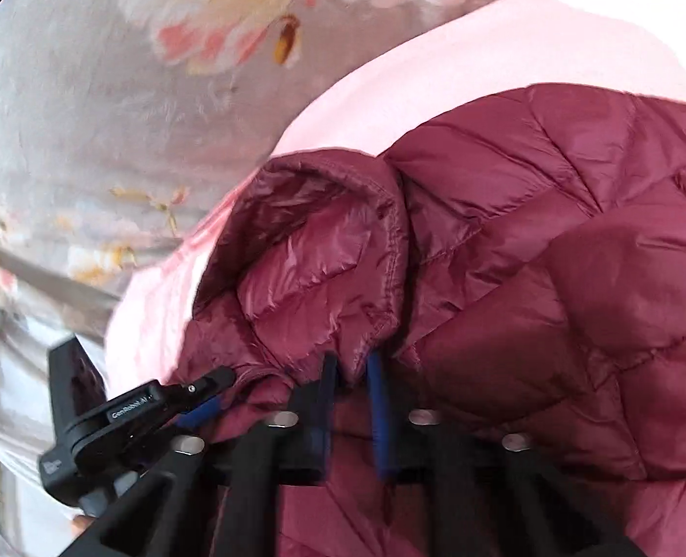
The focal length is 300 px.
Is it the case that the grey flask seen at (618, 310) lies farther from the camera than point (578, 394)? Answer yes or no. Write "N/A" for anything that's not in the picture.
N/A
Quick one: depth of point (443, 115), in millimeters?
131 millimetres
